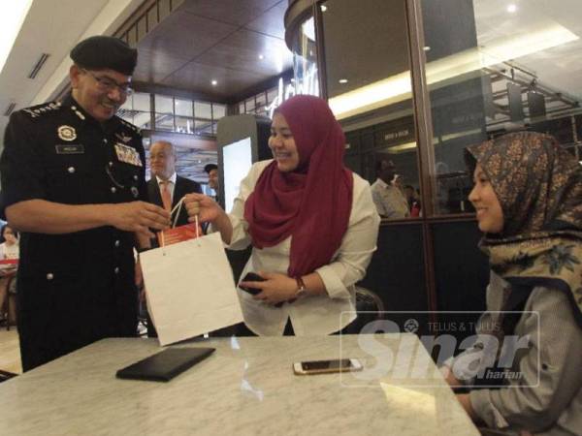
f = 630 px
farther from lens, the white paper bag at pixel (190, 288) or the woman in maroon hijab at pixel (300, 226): the woman in maroon hijab
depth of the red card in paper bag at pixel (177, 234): 5 feet
